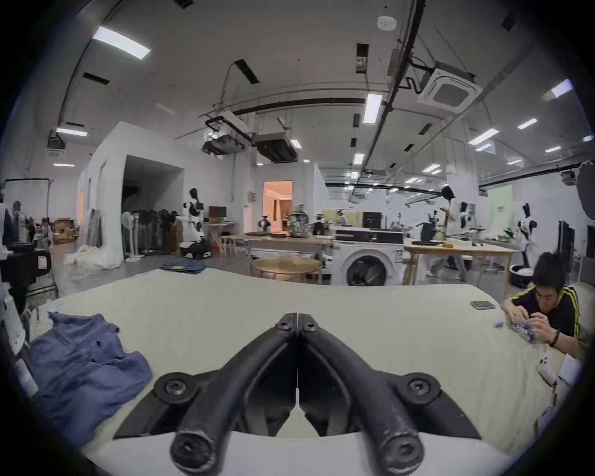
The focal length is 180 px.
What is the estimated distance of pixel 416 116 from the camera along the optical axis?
461.7cm

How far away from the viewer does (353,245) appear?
134.9 cm

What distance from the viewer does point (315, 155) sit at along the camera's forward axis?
309.65 inches

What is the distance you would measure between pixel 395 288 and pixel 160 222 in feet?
17.21

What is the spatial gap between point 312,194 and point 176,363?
6.42m

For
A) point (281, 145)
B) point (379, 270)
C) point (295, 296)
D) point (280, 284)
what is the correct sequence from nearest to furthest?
point (295, 296), point (280, 284), point (379, 270), point (281, 145)

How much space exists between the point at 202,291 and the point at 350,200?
8.10 m

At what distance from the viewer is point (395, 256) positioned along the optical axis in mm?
1285

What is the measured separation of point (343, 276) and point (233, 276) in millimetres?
878

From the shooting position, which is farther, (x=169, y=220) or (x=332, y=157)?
(x=332, y=157)

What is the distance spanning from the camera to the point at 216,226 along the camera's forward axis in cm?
447.4

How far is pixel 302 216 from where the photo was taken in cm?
171.1

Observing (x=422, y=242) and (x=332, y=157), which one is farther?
(x=332, y=157)

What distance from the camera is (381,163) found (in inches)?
300.24

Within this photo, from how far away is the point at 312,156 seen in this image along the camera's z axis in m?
7.93

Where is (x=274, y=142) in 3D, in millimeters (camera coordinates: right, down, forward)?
(-719, -3001, 4985)

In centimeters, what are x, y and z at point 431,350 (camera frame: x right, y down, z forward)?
(38.4, 32.0, 33.7)

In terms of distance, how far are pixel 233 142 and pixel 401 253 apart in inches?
233.54

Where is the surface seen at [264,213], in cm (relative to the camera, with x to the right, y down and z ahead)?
(-129.9, -98.0, 678.0)

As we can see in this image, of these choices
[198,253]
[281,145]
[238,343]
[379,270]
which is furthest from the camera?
[281,145]

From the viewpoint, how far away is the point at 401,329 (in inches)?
18.59

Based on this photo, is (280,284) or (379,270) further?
(379,270)

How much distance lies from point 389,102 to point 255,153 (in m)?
5.23
